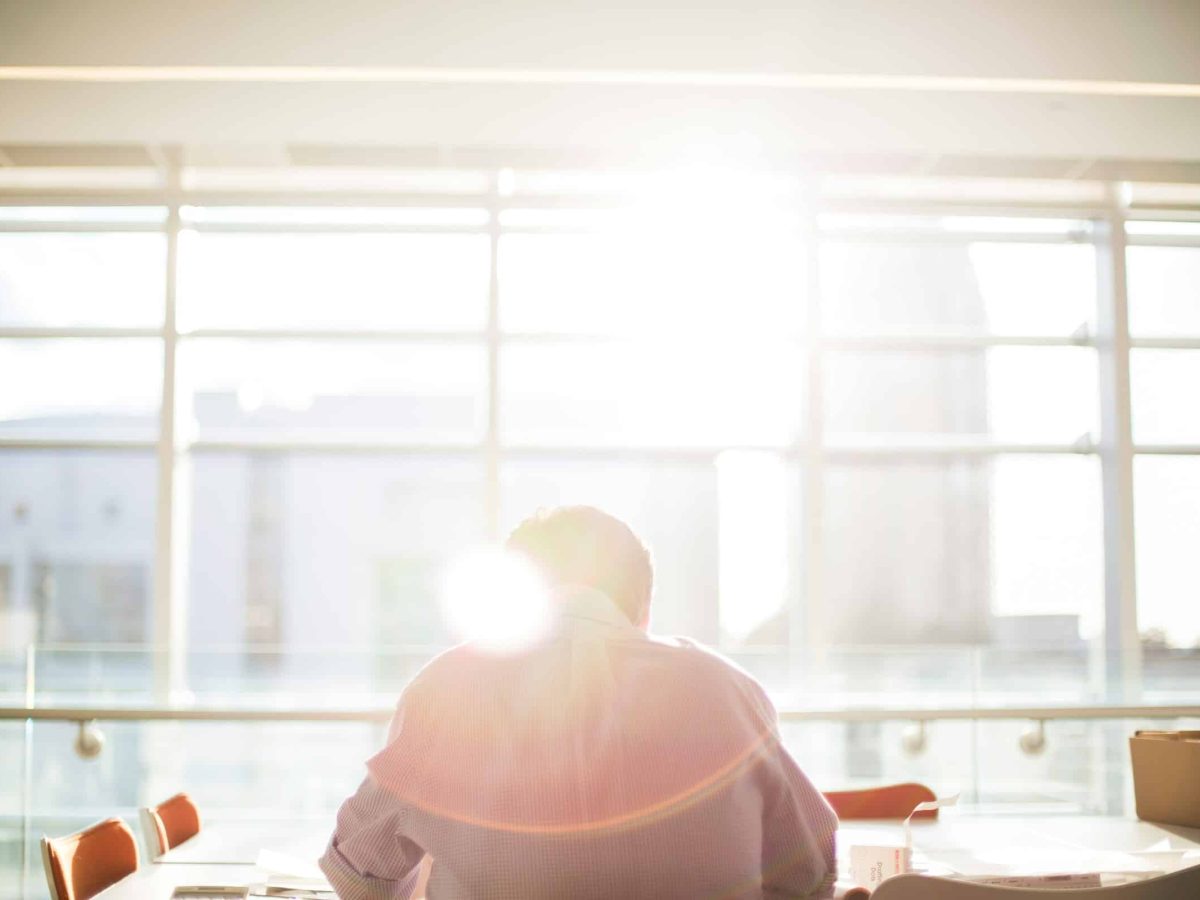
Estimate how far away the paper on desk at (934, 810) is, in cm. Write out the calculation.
Edge pixels: (958, 792), (906, 849)
Physical span ~ 13.6 cm
Apparent span = sqrt((958 - 906)**2 + (849 - 792)**2) = 77 px
Focal length ~ 1220 px
Distance from the camera = focal length * physical span / apparent span = 1220 * 13.6 / 77 = 215.5 cm
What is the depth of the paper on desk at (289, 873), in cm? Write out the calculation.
Edge pixels: (255, 866), (326, 879)
Physical span ~ 13.5 cm
Apparent span = sqrt((326 - 255)**2 + (879 - 866)**2) = 72 px
Distance from the camera = focal length * physical span / apparent span = 1220 * 13.5 / 72 = 228.8 cm
